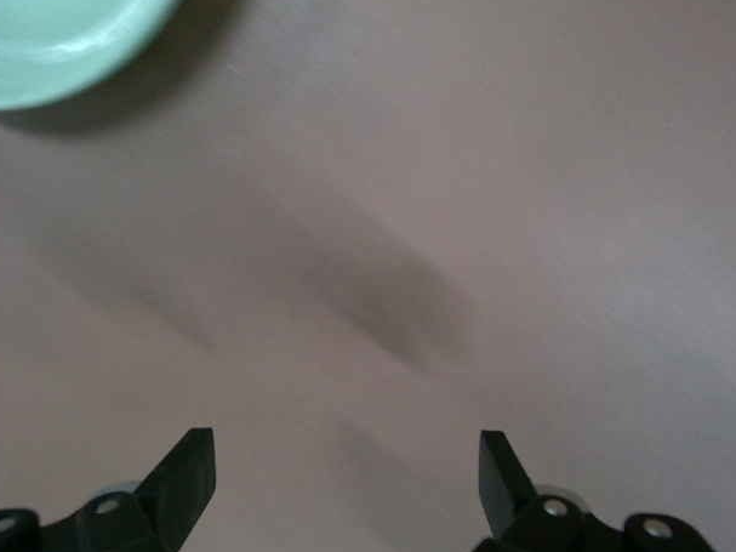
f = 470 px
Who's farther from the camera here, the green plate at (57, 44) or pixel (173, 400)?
pixel (173, 400)
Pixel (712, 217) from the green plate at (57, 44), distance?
0.272 meters
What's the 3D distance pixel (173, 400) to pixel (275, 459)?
0.058 meters
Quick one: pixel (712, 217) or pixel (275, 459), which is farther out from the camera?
pixel (275, 459)
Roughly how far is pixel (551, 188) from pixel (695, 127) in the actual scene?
0.055 meters
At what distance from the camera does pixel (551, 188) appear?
0.183 meters
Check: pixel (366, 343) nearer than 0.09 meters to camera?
no
